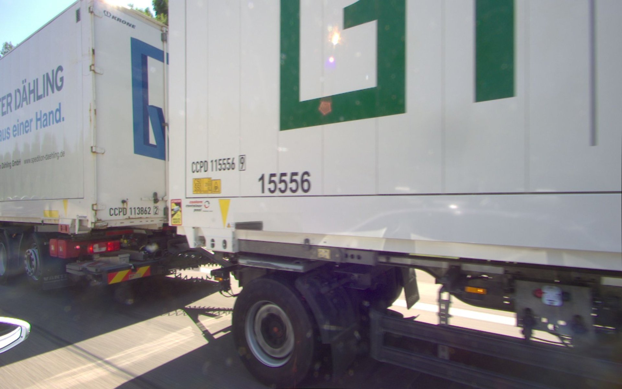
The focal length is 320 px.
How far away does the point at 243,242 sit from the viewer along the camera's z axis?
8.82ft

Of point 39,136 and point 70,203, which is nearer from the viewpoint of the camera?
point 70,203

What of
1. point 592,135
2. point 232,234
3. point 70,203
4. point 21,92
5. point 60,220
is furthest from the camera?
point 21,92

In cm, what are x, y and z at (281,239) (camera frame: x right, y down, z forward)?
(-23, 29, 245)

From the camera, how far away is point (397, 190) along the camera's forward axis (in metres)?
1.98

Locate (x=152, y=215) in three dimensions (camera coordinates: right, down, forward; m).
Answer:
(-2.00, 0.18, 4.00)

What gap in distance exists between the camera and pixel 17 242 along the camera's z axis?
5444 millimetres

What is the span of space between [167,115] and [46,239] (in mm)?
2863

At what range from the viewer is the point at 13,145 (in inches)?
213

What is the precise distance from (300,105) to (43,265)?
16.4ft

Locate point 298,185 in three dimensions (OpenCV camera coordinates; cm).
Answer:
(-10, -11, 238)

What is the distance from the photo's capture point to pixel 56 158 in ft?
14.8

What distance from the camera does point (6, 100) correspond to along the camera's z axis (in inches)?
219

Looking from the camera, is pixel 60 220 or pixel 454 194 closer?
pixel 454 194

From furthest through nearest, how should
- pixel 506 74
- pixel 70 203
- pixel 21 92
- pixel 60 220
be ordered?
pixel 21 92
pixel 60 220
pixel 70 203
pixel 506 74

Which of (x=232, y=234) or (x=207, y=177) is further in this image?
(x=207, y=177)

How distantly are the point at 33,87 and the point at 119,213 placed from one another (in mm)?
3143

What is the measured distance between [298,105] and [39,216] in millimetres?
5011

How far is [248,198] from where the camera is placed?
8.65 ft

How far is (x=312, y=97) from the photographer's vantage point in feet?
7.61

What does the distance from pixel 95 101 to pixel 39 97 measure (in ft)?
5.79

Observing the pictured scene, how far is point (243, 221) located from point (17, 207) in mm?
5098

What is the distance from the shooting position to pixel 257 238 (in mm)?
2561
